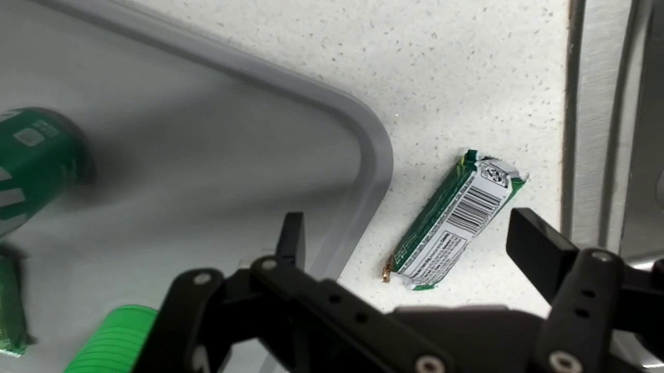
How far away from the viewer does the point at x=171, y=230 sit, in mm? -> 292 mm
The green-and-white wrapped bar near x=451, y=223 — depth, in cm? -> 26.4 cm
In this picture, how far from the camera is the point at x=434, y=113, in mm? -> 248 mm
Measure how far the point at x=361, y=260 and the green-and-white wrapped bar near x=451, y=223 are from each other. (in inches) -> 3.3 in
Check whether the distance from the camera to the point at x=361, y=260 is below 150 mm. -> No
